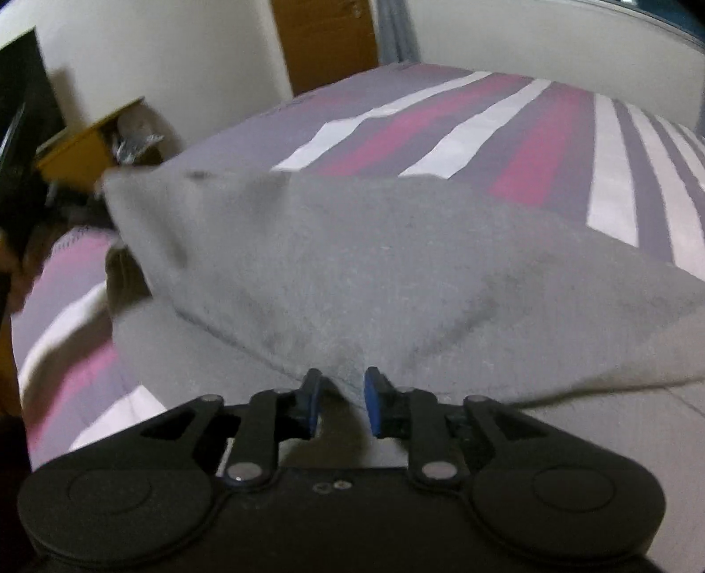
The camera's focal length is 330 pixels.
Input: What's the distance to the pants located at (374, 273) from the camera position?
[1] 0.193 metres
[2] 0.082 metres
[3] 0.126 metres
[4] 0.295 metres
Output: 1
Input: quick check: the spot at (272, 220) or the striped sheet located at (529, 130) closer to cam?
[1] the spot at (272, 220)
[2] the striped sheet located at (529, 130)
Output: 1
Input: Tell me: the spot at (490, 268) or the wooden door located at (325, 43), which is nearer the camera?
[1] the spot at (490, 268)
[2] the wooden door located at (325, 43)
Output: 1
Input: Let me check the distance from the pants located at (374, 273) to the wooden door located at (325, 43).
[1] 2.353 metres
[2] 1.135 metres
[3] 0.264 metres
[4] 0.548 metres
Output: 1
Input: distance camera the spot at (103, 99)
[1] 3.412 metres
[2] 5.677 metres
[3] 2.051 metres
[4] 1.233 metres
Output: 4
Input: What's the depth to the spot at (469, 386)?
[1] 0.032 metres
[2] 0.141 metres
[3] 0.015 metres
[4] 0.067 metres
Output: 2
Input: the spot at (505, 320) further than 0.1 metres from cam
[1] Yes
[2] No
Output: 1
